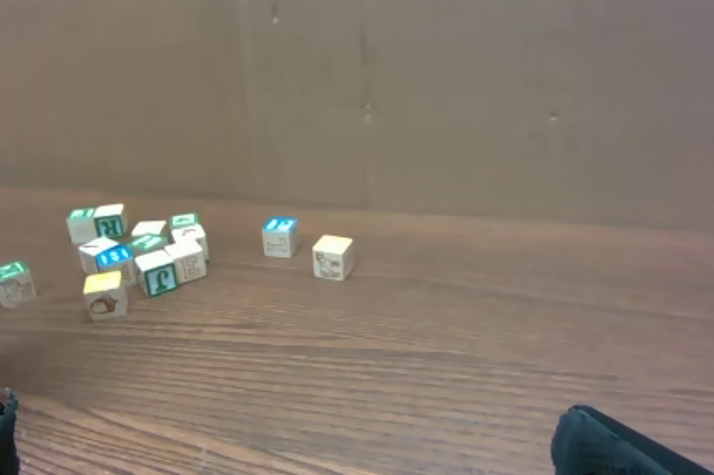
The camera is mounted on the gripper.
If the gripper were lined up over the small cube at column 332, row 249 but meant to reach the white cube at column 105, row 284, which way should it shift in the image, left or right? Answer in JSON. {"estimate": "left"}
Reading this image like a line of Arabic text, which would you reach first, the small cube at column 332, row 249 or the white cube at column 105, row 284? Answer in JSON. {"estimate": "the small cube"}
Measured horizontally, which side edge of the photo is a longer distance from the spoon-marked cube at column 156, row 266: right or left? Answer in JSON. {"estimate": "right"}
